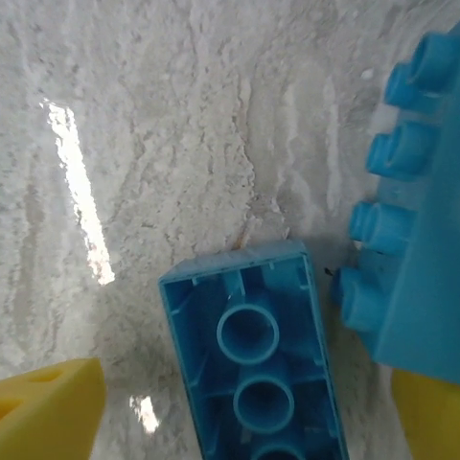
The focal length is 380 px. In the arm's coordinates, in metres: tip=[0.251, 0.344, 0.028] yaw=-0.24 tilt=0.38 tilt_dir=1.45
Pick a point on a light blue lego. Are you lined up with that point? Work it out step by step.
Light blue lego: at (258, 419)
Spot straight below the gripper: (248, 372)
Offset right in the image ≈ 0.002 m
Offset up in the image ≈ -0.005 m
Image right, in the arm's axes = (cos(yaw), sin(yaw)) = (cos(-0.24), sin(-0.24)) = (0.971, -0.238)
Image up, in the arm's axes = (-sin(yaw), cos(yaw)) = (0.238, 0.971)
Move = offset right × image right + offset up × image up = 0.002 × (0.971, -0.238) + (-0.005) × (0.238, 0.971) = (0.001, -0.005) m
Target = tip + move = (0.251, 0.344) + (0.001, -0.005) = (0.252, 0.339) m
Length of the move = √(0.001² + (-0.005)²) = 0.005 m
Lined up (within 0.02 m)? 0.005 < 0.02, so yes
